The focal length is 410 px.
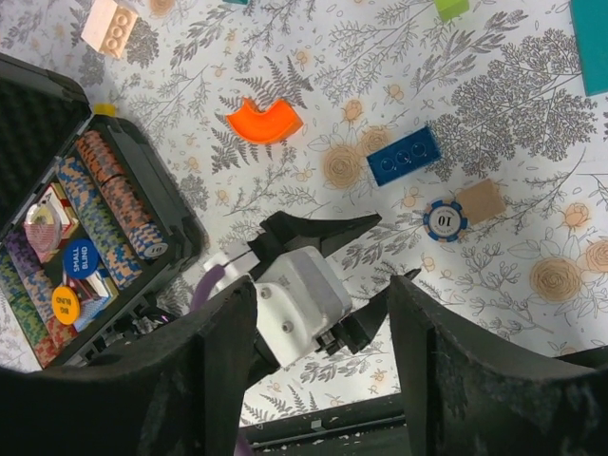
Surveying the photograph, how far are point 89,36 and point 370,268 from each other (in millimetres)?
449

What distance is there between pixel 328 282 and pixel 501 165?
0.754 feet

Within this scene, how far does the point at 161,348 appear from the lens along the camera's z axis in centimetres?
8.2

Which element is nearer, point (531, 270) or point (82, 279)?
point (531, 270)

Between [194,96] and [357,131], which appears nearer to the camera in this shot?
[357,131]

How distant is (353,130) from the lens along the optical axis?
40.9cm

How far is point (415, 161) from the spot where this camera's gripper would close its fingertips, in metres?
0.259

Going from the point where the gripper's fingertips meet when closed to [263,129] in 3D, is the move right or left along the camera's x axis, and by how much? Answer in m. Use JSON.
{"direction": "left", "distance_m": 0.049}

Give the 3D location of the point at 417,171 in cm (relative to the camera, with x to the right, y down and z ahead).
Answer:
(10.8, -5.3, 38.4)

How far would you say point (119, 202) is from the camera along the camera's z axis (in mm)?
473

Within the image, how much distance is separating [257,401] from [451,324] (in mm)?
450

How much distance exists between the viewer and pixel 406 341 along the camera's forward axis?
0.114 meters

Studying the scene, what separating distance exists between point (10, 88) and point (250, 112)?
25.0 centimetres

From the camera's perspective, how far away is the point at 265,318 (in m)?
0.206

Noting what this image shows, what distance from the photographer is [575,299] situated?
1.091 feet

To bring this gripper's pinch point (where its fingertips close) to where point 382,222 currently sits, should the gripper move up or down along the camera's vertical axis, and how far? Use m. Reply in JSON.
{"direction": "up", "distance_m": 0.025}

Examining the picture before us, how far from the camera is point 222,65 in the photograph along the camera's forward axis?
18.68 inches

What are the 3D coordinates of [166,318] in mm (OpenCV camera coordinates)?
(-171, 114, 520)

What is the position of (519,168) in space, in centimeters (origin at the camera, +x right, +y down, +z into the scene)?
(18.6, -5.1, 34.4)

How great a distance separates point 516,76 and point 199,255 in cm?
38.7

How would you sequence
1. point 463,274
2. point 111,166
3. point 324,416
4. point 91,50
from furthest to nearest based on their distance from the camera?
point 91,50 > point 111,166 > point 324,416 > point 463,274

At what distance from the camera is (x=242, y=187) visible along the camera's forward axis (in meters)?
0.476

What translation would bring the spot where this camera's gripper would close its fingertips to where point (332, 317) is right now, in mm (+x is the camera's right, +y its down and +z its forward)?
(8, 24, 51)

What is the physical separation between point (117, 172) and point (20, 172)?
0.549 ft

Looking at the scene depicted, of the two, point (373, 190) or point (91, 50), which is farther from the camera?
point (91, 50)

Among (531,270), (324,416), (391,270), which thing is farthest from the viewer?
(324,416)

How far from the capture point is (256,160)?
0.464 m
